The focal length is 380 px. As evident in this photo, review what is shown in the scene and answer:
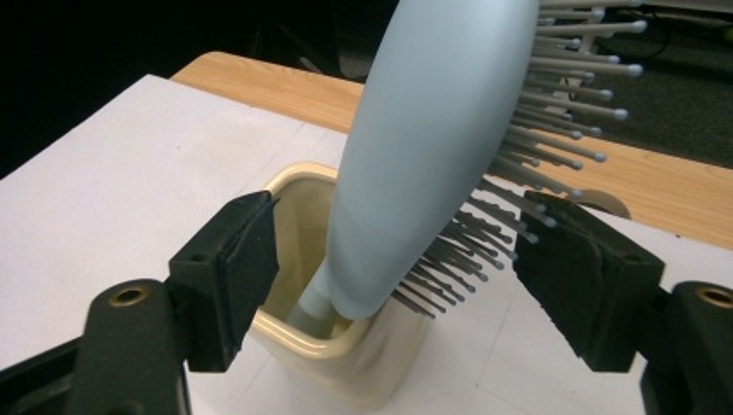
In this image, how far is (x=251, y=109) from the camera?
415 mm

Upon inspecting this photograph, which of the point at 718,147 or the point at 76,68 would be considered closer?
the point at 76,68

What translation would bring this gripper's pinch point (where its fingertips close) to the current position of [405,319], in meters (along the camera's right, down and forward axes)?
(0.009, 0.045, 0.060)

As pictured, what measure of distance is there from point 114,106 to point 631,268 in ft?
1.82

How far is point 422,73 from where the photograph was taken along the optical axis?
70 millimetres

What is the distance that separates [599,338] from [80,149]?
0.51 meters

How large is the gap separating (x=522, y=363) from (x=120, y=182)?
38.8 centimetres

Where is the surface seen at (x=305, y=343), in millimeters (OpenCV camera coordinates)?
(-22, 48, 134)

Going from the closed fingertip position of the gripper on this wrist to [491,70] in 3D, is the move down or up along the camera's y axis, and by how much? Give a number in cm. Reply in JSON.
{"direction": "up", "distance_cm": 3.0}

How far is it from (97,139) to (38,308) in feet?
0.70

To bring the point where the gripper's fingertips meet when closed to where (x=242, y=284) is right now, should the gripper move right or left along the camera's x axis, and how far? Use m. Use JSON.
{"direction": "left", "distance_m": 0.035}

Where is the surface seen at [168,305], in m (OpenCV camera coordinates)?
(-0.034, 0.017, 0.064)

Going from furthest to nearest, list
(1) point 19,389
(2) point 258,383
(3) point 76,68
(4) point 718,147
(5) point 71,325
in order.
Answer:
(4) point 718,147
(3) point 76,68
(5) point 71,325
(2) point 258,383
(1) point 19,389

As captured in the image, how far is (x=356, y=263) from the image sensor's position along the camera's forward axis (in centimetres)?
9.3

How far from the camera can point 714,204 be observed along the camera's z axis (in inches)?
10.90

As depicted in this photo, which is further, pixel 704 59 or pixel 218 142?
pixel 704 59

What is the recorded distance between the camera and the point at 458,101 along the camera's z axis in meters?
0.07

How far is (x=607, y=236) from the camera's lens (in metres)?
0.08

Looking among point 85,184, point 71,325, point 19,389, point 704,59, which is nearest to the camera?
point 19,389

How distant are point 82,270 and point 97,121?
0.741 feet

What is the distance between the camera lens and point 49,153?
1.393 feet

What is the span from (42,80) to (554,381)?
1.18m

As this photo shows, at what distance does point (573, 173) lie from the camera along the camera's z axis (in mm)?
313

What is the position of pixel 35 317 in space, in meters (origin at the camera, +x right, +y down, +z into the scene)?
(-0.255, 0.085, 0.289)

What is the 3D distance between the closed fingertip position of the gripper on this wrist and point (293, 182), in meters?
0.09

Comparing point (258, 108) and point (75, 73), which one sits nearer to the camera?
point (258, 108)

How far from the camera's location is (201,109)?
430 mm
